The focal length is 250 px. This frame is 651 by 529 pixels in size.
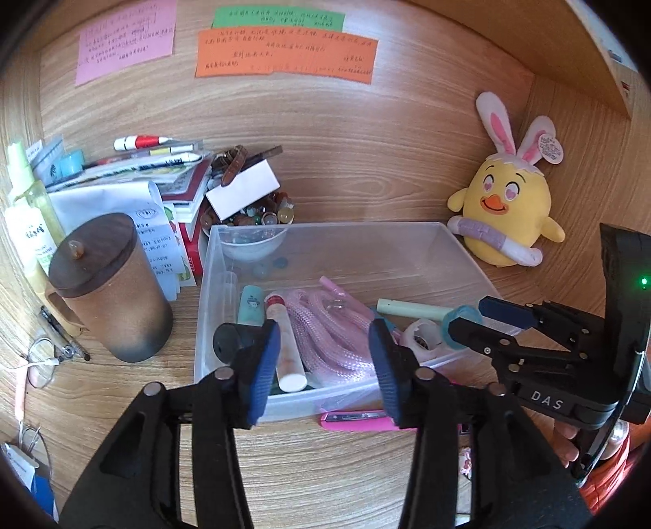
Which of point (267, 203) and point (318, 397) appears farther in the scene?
point (267, 203)

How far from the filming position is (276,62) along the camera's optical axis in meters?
0.211

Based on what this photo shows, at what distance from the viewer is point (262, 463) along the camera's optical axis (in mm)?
140

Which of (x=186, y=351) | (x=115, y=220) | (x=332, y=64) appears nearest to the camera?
(x=115, y=220)

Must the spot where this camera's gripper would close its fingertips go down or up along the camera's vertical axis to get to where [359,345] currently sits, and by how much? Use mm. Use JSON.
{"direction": "down", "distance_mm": 22}

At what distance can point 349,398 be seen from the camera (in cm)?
16.4

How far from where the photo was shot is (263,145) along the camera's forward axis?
0.278 metres

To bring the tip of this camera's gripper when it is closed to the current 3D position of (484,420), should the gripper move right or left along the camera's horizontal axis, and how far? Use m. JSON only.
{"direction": "right", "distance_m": 0.051}

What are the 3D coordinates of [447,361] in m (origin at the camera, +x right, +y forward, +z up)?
(0.084, 0.147, -0.067)

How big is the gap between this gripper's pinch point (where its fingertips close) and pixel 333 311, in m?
0.076

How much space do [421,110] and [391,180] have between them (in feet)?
0.391

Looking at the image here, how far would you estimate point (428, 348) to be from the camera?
0.643 feet

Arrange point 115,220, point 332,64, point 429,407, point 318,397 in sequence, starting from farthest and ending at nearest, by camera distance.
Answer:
point 332,64, point 115,220, point 318,397, point 429,407

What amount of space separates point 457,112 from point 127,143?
17.91 inches

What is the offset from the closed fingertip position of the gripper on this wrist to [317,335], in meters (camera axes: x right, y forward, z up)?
(-0.005, 0.035, -0.014)

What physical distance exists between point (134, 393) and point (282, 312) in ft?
0.548

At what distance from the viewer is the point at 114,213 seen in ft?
0.502

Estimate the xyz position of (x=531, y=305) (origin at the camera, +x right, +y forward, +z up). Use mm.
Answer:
(177, 158, -37)

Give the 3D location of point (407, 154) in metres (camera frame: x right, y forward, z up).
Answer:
(0.123, 0.332, 0.161)

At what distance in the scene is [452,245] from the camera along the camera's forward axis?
260 millimetres

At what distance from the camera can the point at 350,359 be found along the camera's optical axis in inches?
5.75

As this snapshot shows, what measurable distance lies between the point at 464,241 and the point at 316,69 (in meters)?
0.341

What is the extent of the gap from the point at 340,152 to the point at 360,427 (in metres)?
0.313

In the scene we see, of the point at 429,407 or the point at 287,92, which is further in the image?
the point at 287,92

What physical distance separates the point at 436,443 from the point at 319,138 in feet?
1.050

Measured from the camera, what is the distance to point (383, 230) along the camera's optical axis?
0.263 m

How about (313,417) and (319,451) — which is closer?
(319,451)
